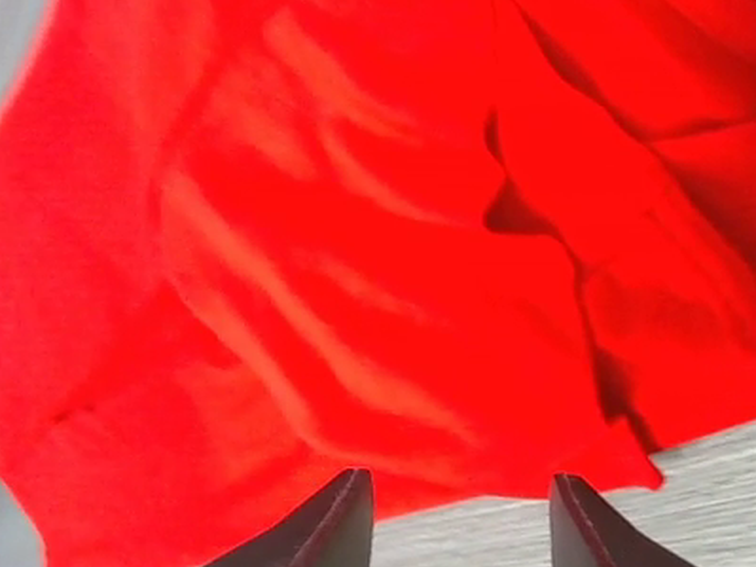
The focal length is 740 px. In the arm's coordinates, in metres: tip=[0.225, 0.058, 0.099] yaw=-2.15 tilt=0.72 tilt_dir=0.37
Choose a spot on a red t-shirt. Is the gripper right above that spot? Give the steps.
Red t-shirt: at (336, 224)
Spot straight below the gripper: (610, 364)
Gap right in the picture ≈ -0.099 m
Gap up in the picture ≈ 0.022 m
Picture right, in the arm's axes = (cos(yaw), sin(yaw)) = (cos(-2.15), sin(-2.15)) = (-0.547, -0.837)
Picture up, in the arm's axes = (-sin(yaw), cos(yaw)) = (0.837, -0.547)
Move = gap right * picture right + gap up * picture up = -0.099 * (-0.547, -0.837) + 0.022 * (0.837, -0.547) = (0.073, 0.071) m
Target = tip + move = (0.225, 0.058) + (0.073, 0.071) = (0.298, 0.129) m
Distance to move = sqrt(0.073^2 + 0.071^2) = 0.102 m
Lined up (within 0.02 m)? 0.102 >= 0.02, so no
